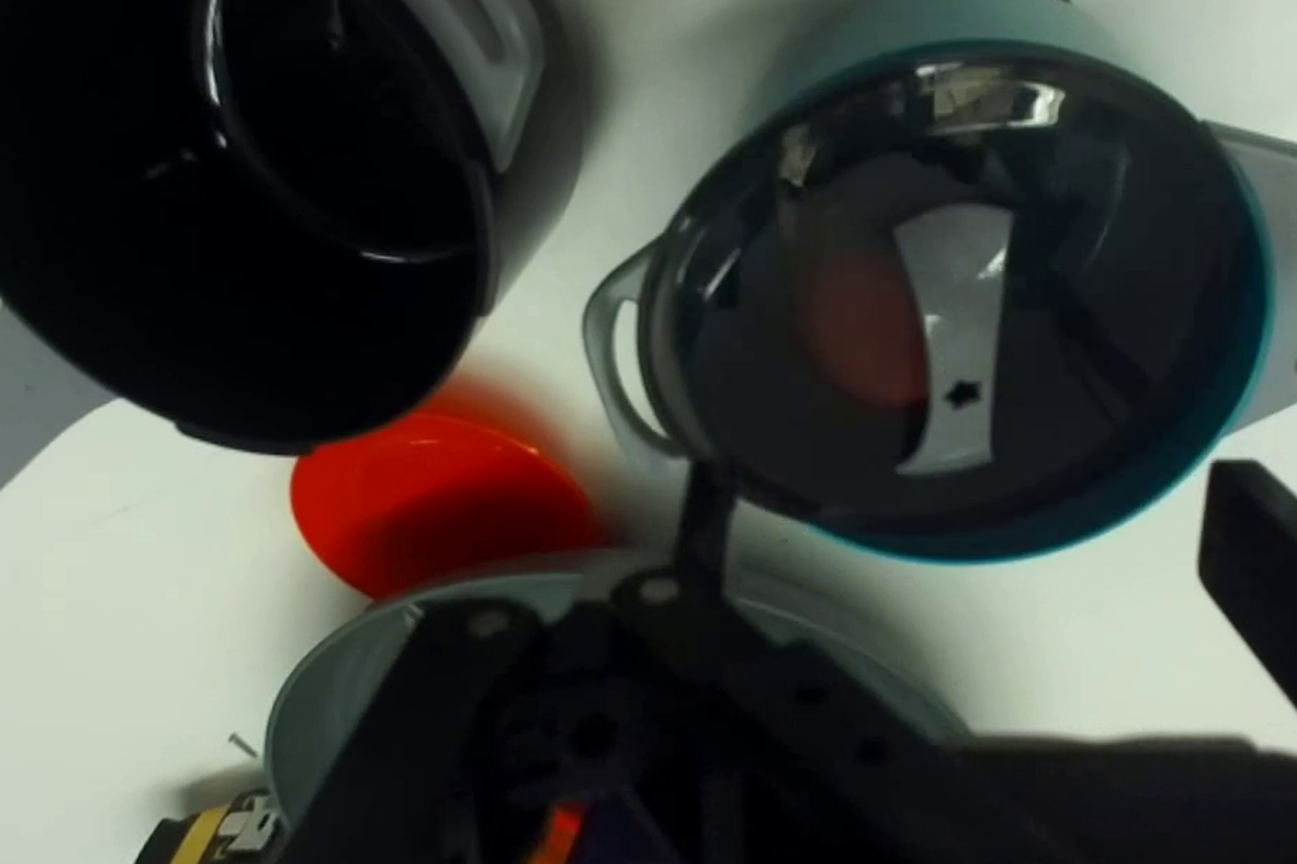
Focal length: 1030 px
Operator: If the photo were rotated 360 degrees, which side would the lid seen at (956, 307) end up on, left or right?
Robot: Right
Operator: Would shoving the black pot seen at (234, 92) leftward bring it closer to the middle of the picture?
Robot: No
